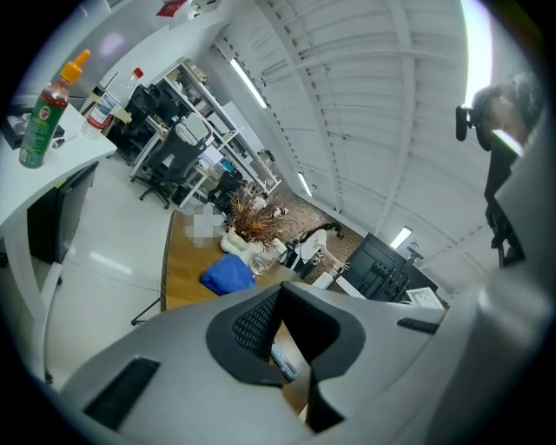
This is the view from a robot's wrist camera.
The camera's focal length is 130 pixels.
Q1. is the surface at (160, 246) behind the surface at (202, 264) depth-wise
A1. Yes

Q2. What's the as-the-crow-flies distance from the surface at (347, 148) to the surface at (208, 172)? Measure in meters. Answer in a sentence.
A2. Taking depth into account, the surface at (347, 148) and the surface at (208, 172) are 2.57 m apart.

Q3. Depth check: is the surface at (297, 134) in front of the surface at (347, 148) from the camera's point of view?
A3. No

